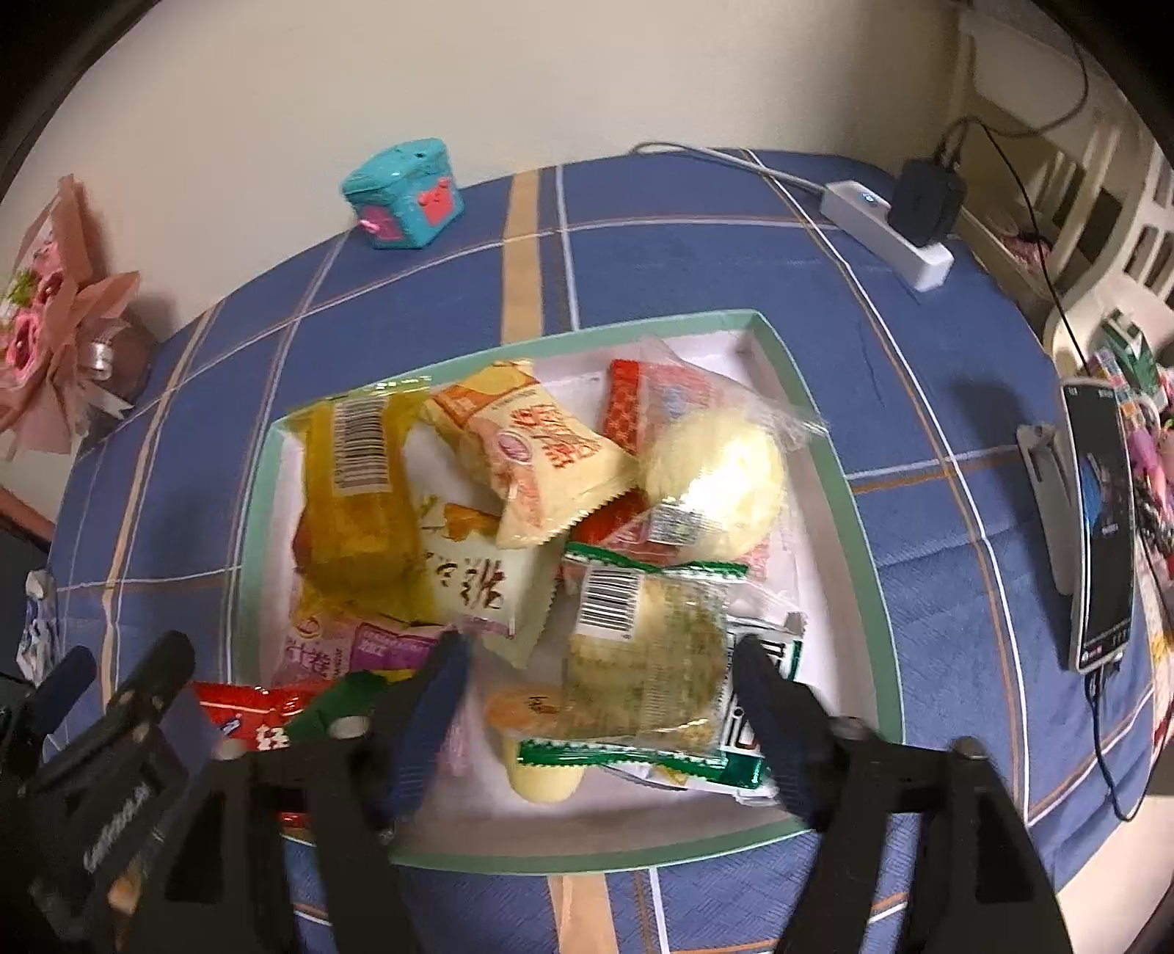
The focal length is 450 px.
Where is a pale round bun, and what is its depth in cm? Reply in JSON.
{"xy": [715, 465], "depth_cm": 14.2}
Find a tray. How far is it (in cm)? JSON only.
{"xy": [470, 823], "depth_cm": 15.4}
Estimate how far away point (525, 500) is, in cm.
16.2
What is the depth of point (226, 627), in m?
0.20
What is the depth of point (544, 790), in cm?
13.9
